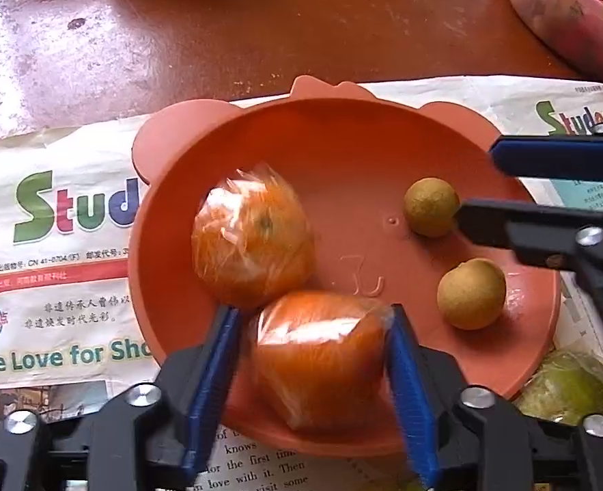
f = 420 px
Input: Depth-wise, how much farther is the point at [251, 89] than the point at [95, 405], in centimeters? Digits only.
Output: 8
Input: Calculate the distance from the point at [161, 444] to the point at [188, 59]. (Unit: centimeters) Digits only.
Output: 19
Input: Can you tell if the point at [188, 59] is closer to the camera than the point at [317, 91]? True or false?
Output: false
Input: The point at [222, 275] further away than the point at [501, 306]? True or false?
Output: false
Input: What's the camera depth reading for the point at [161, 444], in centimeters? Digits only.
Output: 7
